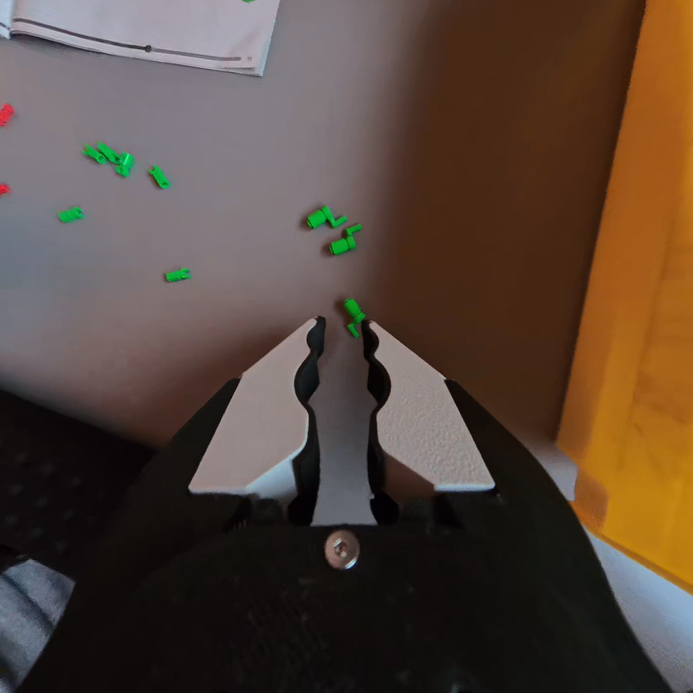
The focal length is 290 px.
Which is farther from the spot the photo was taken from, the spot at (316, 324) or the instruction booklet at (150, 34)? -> the instruction booklet at (150, 34)
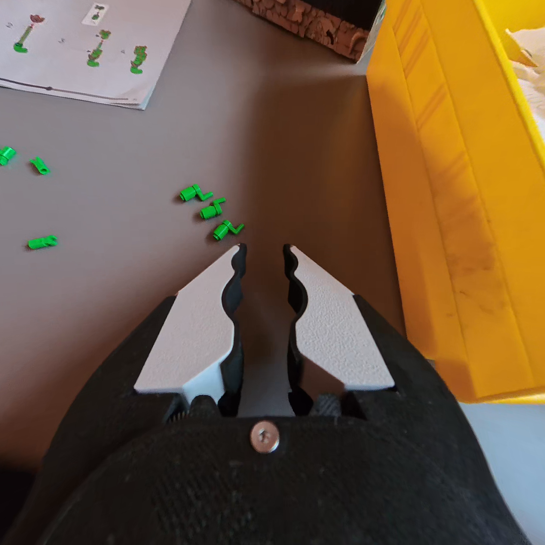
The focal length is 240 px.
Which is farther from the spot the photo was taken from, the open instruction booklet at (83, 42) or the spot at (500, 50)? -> the open instruction booklet at (83, 42)
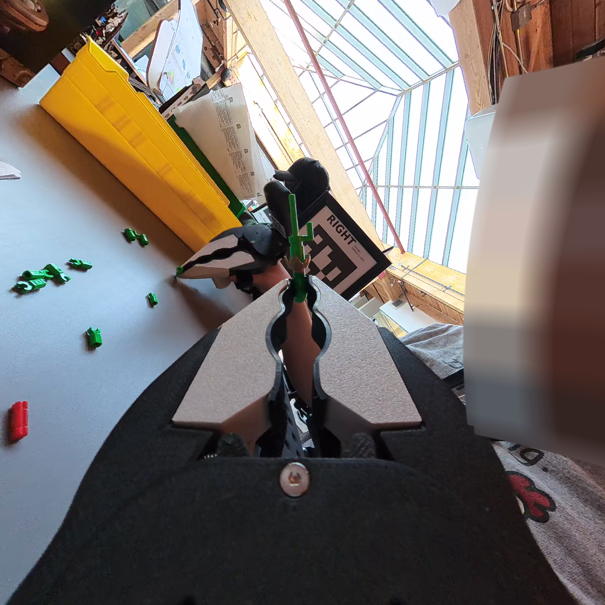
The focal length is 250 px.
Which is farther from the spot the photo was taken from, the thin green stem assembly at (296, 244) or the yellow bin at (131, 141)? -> the yellow bin
